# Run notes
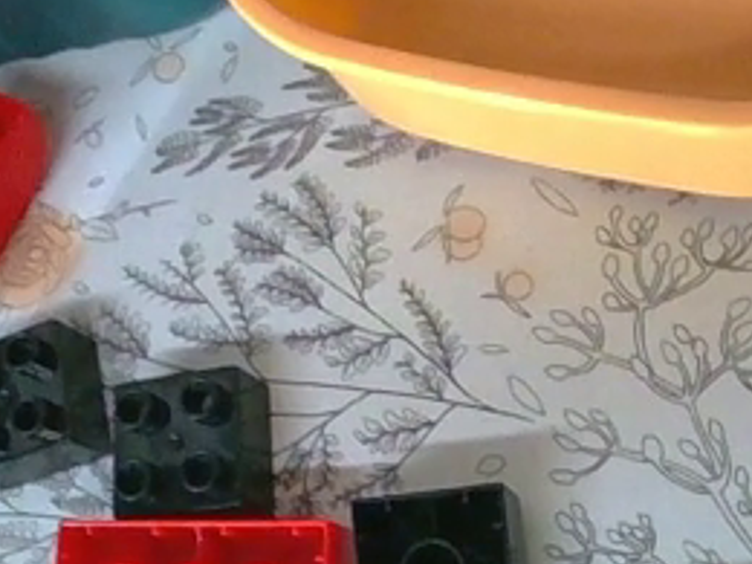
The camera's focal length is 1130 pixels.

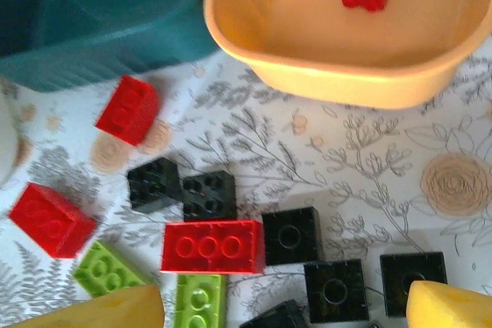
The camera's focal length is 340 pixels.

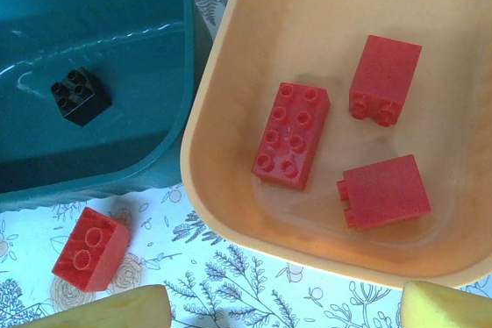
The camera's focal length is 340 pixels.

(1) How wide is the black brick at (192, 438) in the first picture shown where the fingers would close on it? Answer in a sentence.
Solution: The physical width of the black brick at (192, 438) in the first picture shown comes out to 36mm.
